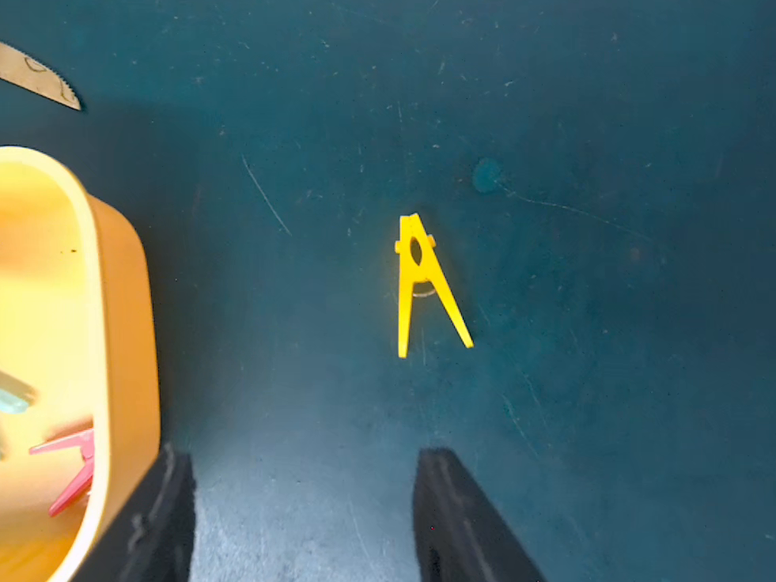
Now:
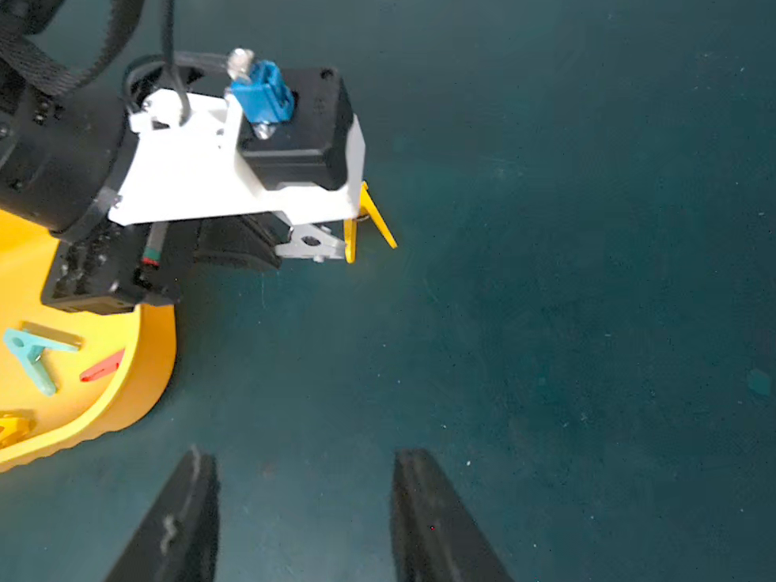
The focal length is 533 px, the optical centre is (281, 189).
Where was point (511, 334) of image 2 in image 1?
[635, 504]
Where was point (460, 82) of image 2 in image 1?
[595, 96]
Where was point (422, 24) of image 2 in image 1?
out of view
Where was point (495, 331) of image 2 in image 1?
[613, 496]
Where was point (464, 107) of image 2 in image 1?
[598, 138]
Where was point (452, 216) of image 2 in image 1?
[565, 309]
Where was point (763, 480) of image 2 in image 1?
out of view
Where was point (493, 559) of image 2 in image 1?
on the gripper
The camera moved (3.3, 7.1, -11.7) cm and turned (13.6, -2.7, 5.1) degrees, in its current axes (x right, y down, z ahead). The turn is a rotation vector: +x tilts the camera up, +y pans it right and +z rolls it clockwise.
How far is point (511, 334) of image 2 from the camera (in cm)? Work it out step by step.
Same point in image 1: (635, 504)
Lens distortion: small, but non-square pixels can throw off triangulation
Depth ~ 28.1 cm
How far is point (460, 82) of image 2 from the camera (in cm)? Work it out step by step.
Same point in image 1: (595, 96)
Lens distortion: small
Corrected for the turn = (595, 96) rotated by (-13.6, 2.7, -5.1) degrees = (619, 194)
Parallax in x = 619 - 460 = 159 px
Pixels from centre = 619 - 281 = 338 px
Depth = (focal length * move right - pixels from centre * move ahead) / parallax = (533 * 3.3 - 338 * (-11.7)) / 159 = (1758.9 - (-3954.6)) / 159 = 5713.5 / 159 = 35.9 cm
